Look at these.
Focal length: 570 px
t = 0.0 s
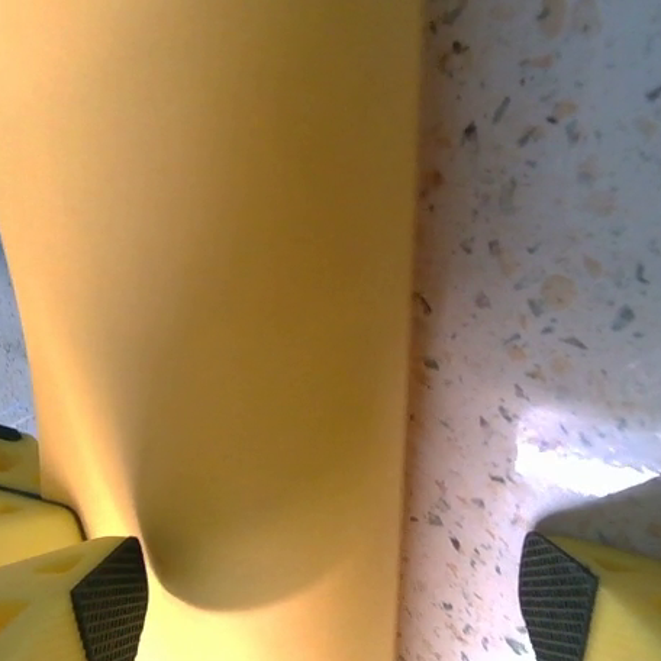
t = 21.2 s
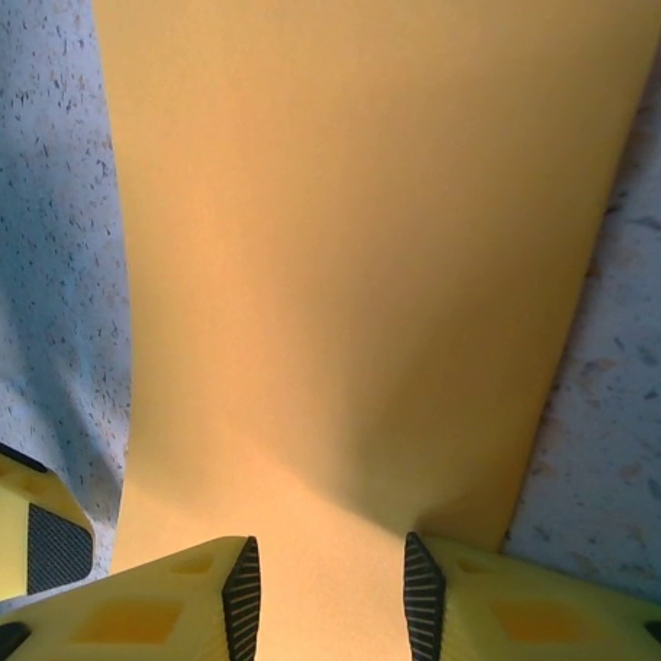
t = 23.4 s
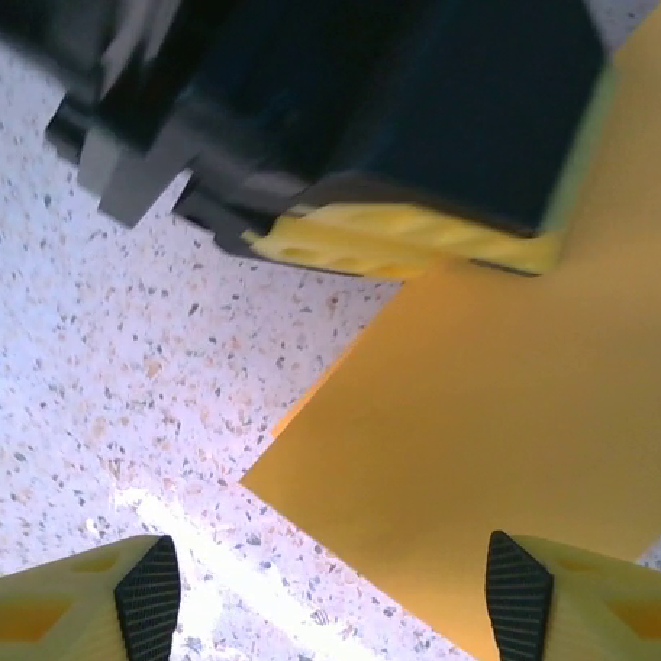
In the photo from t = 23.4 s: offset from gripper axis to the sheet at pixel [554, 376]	right: 2.0 inches / up: 0.4 inches
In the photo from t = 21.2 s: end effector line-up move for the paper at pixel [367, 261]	right: 0.2 inches / up: 1.8 inches
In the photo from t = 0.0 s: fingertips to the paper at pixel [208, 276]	left: 0.7 inches / up: 1.9 inches / forward: 0.2 inches
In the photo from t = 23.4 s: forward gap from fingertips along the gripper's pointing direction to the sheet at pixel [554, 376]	1.9 inches
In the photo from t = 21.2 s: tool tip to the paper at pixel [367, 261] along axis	0.6 inches
